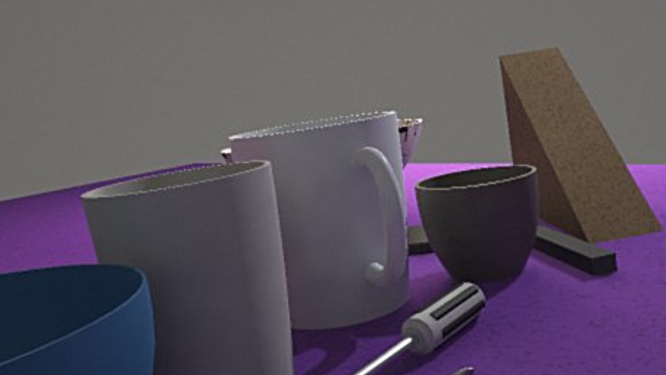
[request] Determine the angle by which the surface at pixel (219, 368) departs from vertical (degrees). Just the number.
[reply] 5
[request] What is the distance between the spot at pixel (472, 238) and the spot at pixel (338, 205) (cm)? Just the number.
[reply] 8.5
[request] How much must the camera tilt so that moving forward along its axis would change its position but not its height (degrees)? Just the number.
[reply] 7
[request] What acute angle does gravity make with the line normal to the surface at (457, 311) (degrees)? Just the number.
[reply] 67
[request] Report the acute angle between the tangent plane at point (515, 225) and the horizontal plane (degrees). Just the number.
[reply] 80
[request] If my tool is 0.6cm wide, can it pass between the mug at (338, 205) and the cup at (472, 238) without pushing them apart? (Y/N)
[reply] Y
